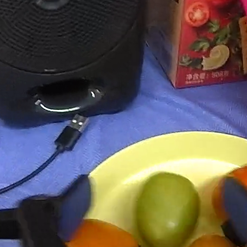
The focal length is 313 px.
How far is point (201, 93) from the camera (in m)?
0.291
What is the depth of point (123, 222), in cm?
18.8
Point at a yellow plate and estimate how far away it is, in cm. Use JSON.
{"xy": [186, 155], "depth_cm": 22.5}
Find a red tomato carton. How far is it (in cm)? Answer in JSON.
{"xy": [212, 18], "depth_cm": 25.3}
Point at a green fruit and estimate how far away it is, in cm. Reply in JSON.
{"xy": [167, 210], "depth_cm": 17.5}
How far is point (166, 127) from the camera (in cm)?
25.8
